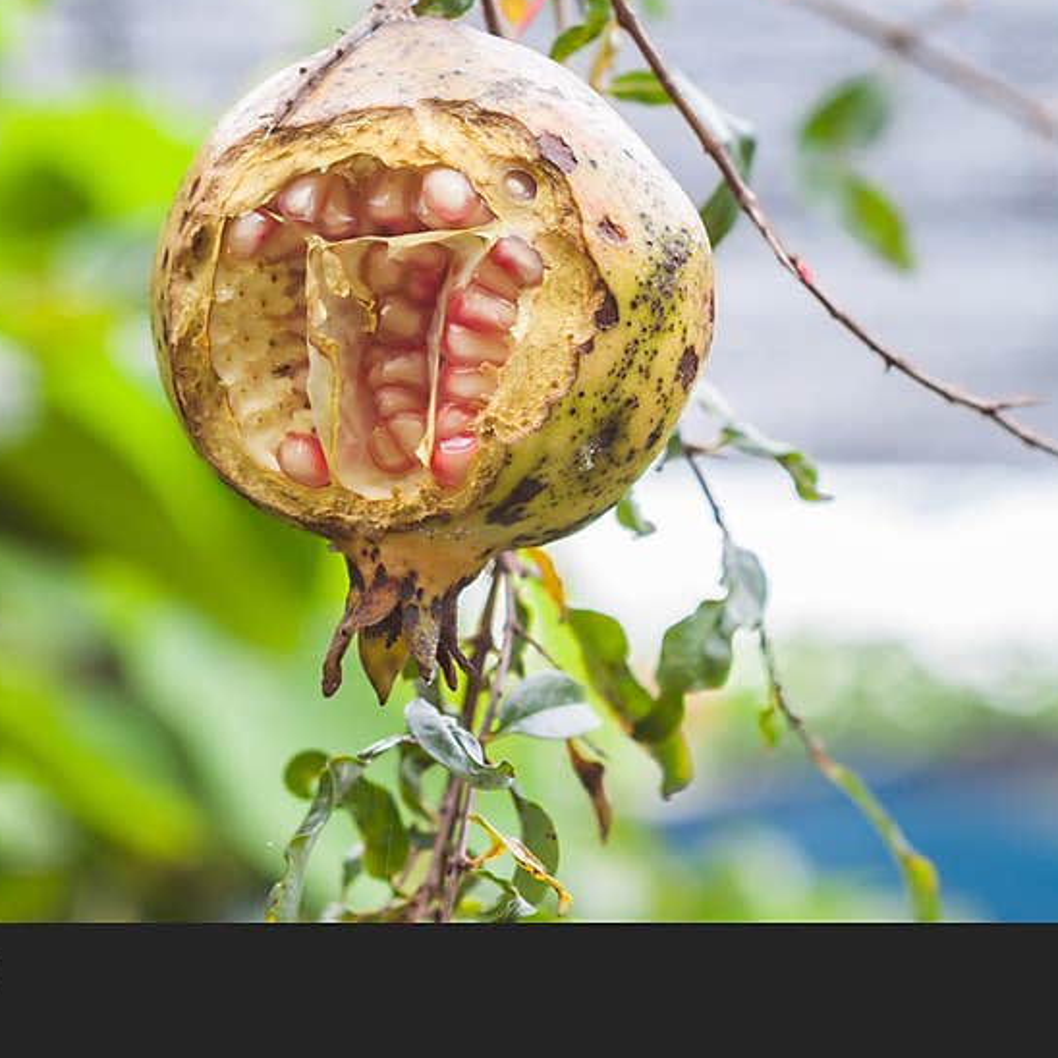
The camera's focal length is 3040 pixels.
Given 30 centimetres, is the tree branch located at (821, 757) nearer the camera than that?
nope
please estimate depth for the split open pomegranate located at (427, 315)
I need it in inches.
15.6 inches
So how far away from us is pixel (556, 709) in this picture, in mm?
428 millimetres
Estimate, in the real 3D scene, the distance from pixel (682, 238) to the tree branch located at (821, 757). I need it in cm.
11.5 centimetres
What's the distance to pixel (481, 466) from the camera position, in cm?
37.9 centimetres
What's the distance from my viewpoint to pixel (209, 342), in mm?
394 millimetres
